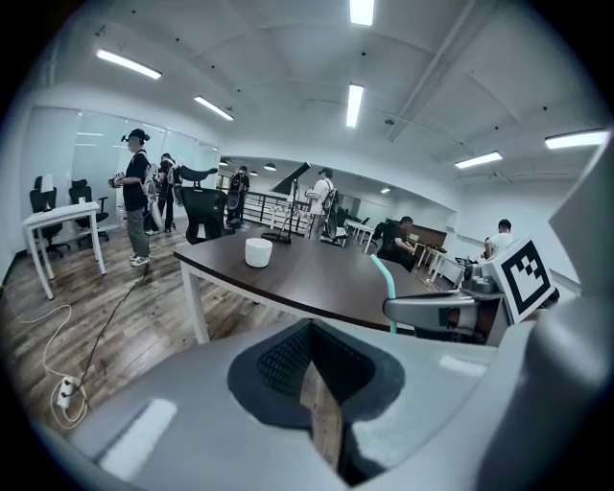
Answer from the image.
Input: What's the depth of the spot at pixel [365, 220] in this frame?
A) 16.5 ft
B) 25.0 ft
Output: A) 16.5 ft
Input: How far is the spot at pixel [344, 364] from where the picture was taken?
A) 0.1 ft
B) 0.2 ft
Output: B) 0.2 ft
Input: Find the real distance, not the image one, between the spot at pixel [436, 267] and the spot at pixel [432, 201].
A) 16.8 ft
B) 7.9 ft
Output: B) 7.9 ft
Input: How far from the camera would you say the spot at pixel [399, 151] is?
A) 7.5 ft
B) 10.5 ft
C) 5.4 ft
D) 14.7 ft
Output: B) 10.5 ft
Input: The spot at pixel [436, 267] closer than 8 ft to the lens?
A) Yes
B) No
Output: B) No
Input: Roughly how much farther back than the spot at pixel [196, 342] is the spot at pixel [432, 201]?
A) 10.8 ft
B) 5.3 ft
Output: A) 10.8 ft
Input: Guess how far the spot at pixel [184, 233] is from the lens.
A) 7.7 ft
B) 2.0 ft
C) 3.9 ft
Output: A) 7.7 ft
